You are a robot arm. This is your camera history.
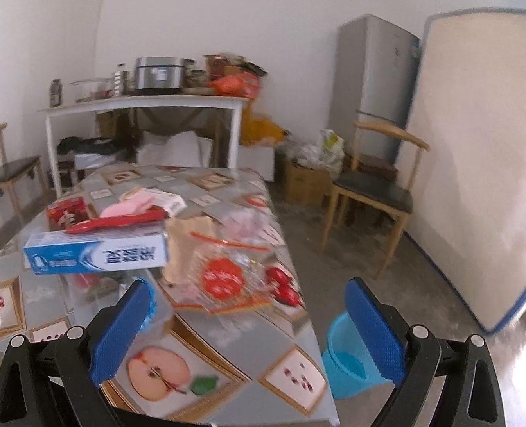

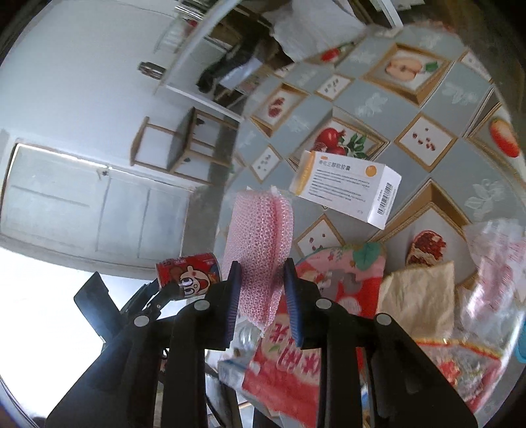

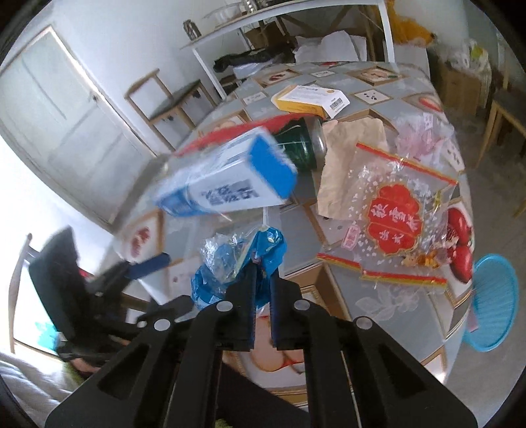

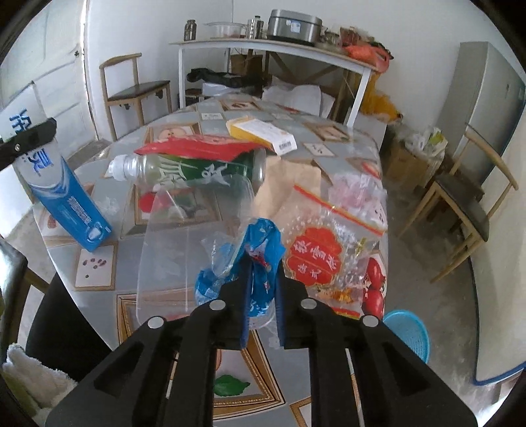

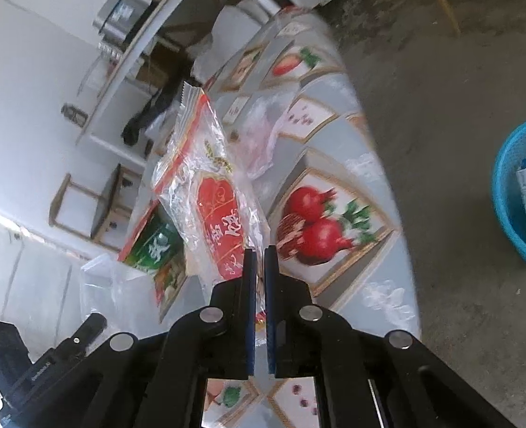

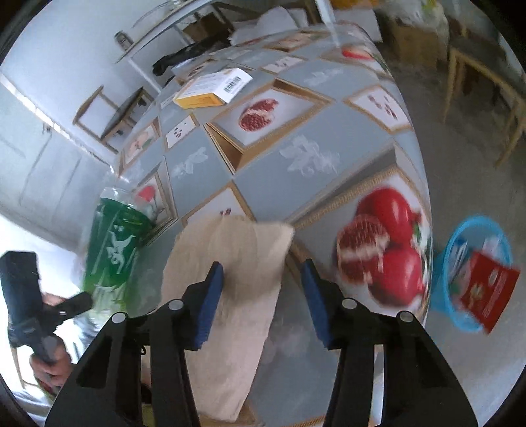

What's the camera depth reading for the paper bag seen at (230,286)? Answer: It's 12.5 cm away.
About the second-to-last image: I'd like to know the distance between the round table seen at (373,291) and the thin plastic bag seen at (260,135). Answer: Straight line: 25.5 cm.
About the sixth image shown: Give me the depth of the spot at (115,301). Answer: 16.0 cm, roughly.
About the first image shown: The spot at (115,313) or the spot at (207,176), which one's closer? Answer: The spot at (115,313) is closer to the camera.
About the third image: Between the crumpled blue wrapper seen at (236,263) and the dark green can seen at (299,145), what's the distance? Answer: ~15.7 cm
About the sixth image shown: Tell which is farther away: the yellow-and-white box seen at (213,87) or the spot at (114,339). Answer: The yellow-and-white box seen at (213,87), I'd say.
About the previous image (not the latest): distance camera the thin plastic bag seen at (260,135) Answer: It's 37.9 cm away.
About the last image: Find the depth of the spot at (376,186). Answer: The depth is 12.8 cm.
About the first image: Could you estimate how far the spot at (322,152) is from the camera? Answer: Close to 207.8 cm.
